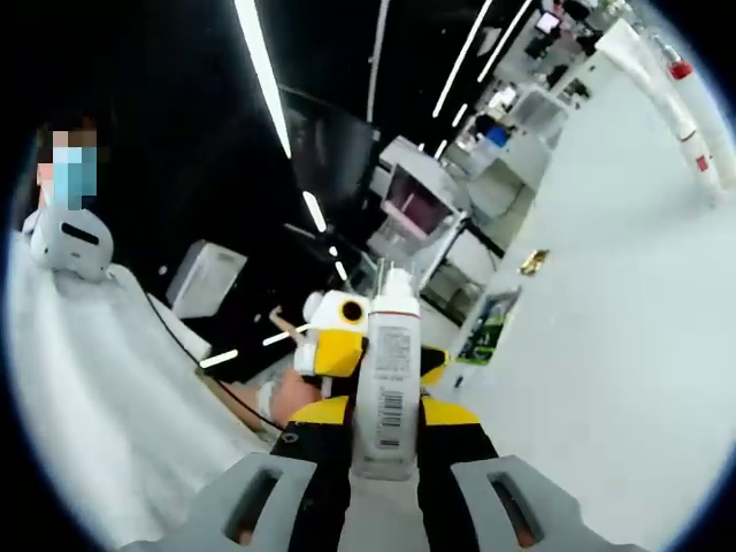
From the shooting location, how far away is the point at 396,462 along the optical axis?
0.085 metres

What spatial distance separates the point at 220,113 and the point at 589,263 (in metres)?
2.462

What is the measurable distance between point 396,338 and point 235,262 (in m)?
3.152

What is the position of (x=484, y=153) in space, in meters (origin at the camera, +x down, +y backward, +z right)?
(-1.684, -2.529, 1.271)

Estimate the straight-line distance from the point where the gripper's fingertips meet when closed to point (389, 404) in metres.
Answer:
0.033

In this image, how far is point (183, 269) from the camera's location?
202.6 centimetres

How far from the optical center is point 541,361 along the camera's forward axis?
9.25 inches

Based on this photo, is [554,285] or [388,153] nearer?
[554,285]

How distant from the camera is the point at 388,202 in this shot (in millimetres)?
859

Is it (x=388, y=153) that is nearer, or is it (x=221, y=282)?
(x=221, y=282)

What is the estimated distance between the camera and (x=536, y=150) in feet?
5.984

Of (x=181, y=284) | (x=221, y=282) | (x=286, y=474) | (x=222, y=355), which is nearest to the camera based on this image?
(x=286, y=474)

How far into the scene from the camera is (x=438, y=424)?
0.082 metres

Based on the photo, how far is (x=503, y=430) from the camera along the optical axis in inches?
8.42

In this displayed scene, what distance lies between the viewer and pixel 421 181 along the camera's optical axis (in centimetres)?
61.8

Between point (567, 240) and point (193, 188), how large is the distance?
2657 millimetres

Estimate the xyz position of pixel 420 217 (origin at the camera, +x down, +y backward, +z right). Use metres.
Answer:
(-0.233, -0.783, 0.124)

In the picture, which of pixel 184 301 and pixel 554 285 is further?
pixel 184 301

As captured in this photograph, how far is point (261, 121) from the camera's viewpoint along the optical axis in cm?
175.1

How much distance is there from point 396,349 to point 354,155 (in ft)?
2.116

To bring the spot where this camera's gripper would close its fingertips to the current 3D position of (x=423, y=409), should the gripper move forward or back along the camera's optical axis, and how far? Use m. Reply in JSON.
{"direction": "back", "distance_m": 0.034}

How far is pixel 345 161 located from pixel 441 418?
2.388ft

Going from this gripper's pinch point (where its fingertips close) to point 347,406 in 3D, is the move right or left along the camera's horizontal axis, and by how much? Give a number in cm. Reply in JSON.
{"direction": "left", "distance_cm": 2.7}

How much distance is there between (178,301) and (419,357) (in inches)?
118.70

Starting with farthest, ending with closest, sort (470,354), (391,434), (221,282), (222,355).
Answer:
1. (222,355)
2. (221,282)
3. (470,354)
4. (391,434)

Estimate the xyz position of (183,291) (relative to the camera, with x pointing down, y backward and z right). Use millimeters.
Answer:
(41, -2030, -2214)

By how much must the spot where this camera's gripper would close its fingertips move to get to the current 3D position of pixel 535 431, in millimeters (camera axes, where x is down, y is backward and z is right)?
(86, -45, 138)
